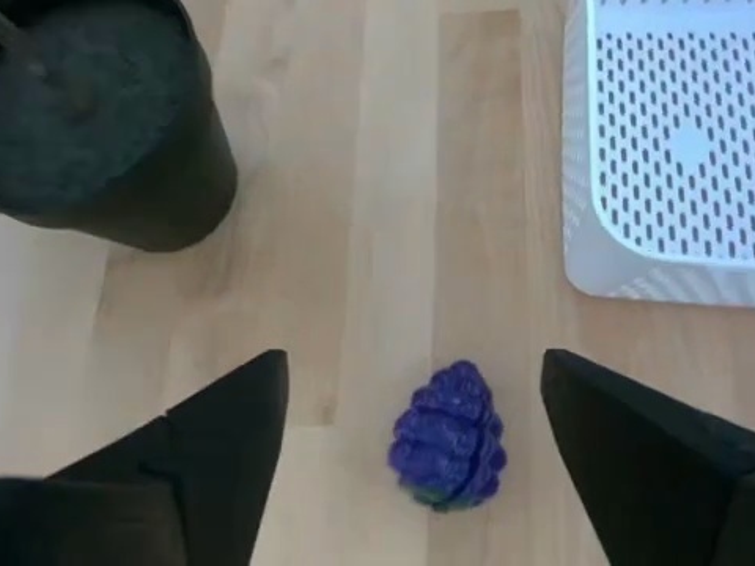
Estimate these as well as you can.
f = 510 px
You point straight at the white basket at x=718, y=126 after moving seventeen centimetres to the right and four centimetres up.
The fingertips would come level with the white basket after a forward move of eighteen centimetres.
